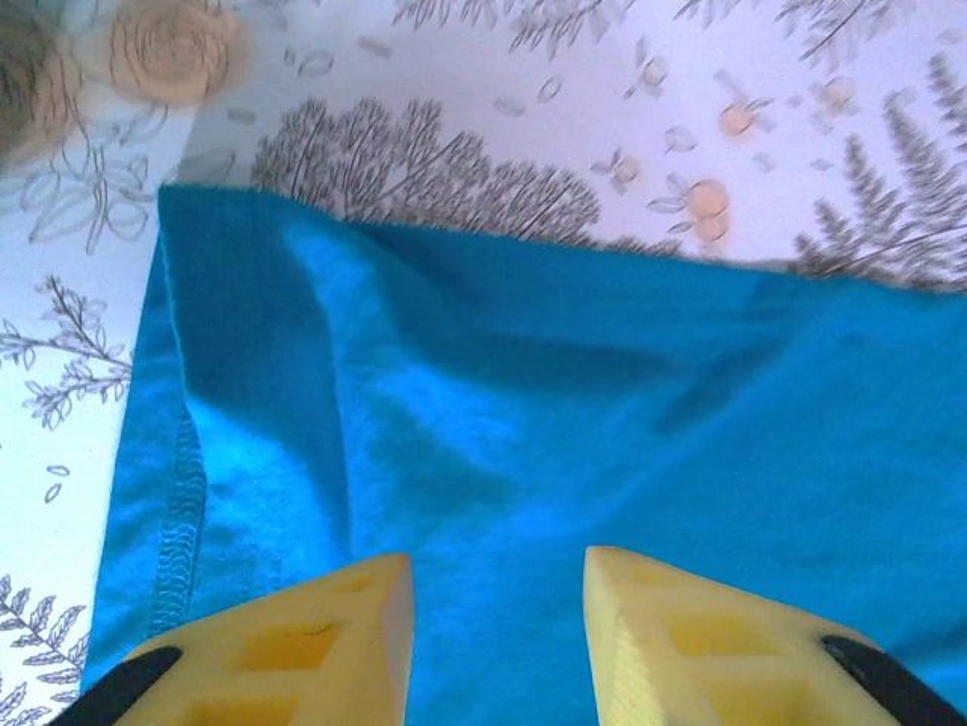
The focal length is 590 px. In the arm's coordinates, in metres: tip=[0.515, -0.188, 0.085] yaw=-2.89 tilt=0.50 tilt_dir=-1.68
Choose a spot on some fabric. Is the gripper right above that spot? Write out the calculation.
Fabric: pixel (488, 407)
Going straight down, the gripper lands at: (454, 500)
Gap right in the image ≈ 0.008 m
Gap up in the image ≈ 0.024 m
Image right, in the arm's axes = (cos(yaw), sin(yaw)) = (cos(-2.89), sin(-2.89)) = (-0.969, -0.249)
Image up, in the arm's axes = (-sin(yaw), cos(yaw)) = (0.249, -0.969)
Move = gap right × image right + gap up × image up = 0.008 × (-0.969, -0.249) + 0.024 × (0.249, -0.969) = (-0.002, -0.025) m
Goal = tip + move = (0.515, -0.188) + (-0.002, -0.025) = (0.513, -0.213) m
Distance to move = √((-0.002)² + (-0.025)²) = 0.025 m
Lined up (within 0.02 m)? 0.025 ≥ 0.02, so no
